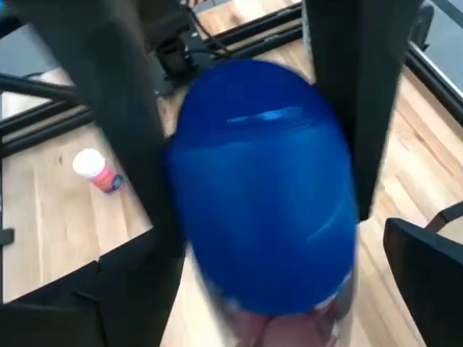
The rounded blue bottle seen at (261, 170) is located 5.0 centimetres from the end effector's fingertips.
